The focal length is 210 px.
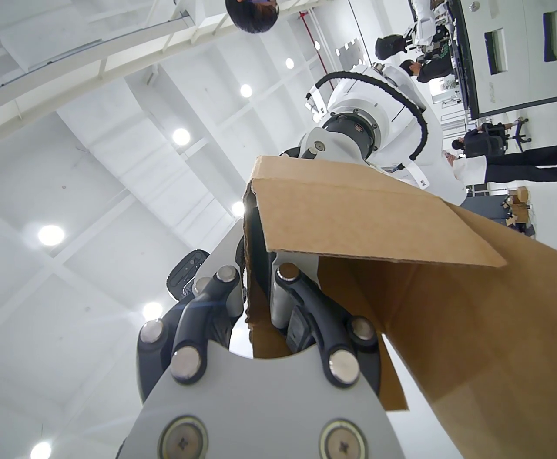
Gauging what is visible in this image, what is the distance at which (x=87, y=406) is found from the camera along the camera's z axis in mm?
3222

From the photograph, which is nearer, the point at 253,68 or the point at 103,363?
the point at 103,363

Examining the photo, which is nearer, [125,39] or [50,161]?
[50,161]

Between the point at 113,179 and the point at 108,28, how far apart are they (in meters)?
3.01

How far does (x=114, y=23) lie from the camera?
362.5 centimetres

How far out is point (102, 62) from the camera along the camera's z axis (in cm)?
343.6

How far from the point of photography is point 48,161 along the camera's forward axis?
3.06 metres

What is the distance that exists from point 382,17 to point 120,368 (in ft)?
31.95

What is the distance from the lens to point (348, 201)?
0.329ft

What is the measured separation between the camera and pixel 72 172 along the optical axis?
323.4cm

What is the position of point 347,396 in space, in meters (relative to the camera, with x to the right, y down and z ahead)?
(0.022, 0.047, 0.055)

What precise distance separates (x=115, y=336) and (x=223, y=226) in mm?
2650

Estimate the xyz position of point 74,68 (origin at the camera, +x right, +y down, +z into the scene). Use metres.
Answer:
(-3.174, -2.595, 3.127)

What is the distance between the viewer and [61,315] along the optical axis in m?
3.09

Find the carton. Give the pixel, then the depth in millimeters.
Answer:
[370,217], 93 millimeters

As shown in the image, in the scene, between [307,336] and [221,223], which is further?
[221,223]

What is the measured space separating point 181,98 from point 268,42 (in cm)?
334.2

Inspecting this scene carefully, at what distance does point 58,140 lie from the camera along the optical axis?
314.0cm
